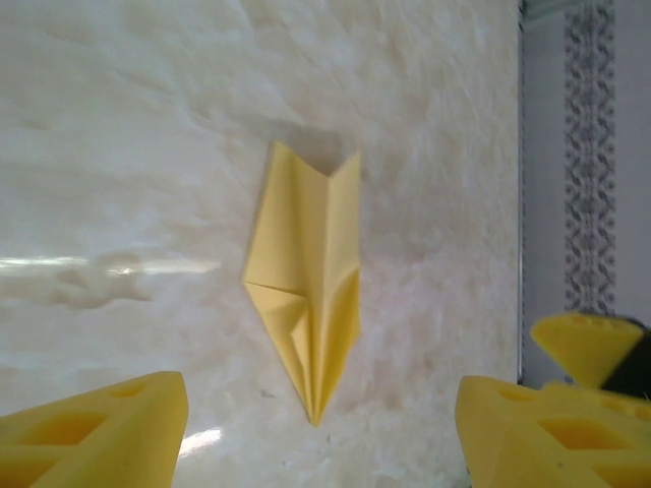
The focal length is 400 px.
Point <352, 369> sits 33 centimeters from the camera.
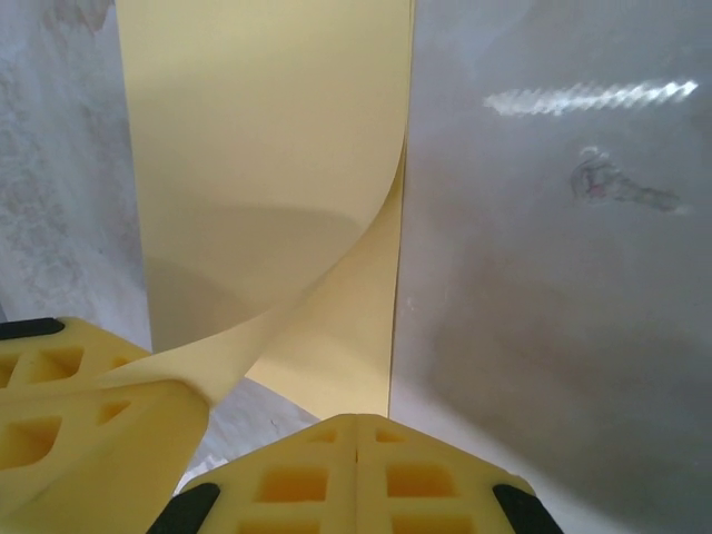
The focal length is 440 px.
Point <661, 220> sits 6 centimeters from the camera.
